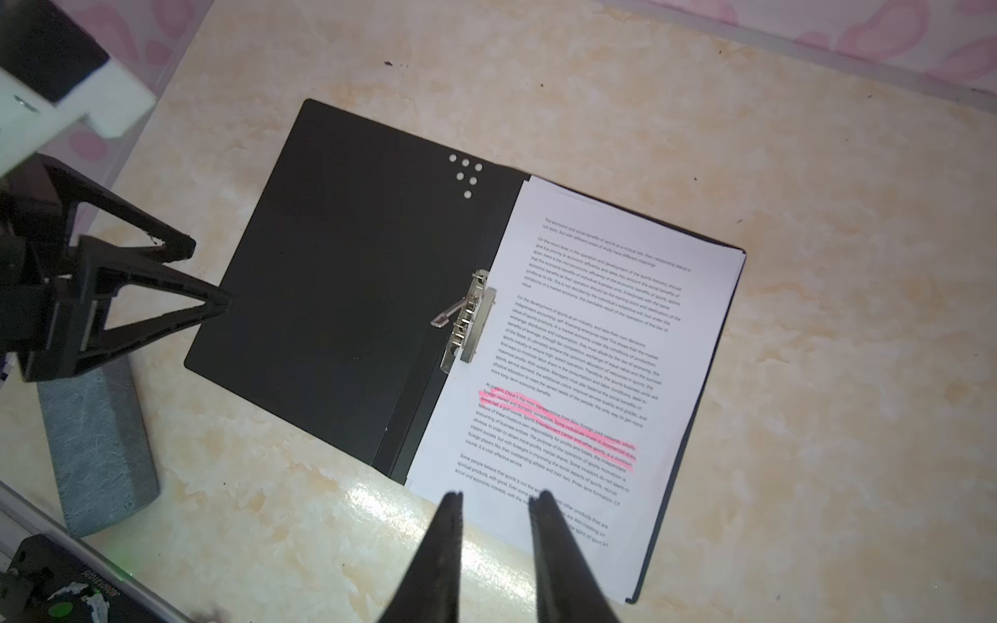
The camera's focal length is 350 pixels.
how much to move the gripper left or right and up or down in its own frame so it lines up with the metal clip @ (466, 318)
left 2.5 cm and down 6.9 cm
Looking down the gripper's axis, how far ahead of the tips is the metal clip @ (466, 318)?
approx. 23.6 cm
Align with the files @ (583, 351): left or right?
right
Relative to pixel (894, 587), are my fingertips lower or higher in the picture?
higher
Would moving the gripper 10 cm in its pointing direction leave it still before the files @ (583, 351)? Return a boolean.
true
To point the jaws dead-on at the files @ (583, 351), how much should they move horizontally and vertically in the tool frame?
right 8.4 cm and down 8.9 cm
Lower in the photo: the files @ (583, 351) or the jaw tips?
the jaw tips
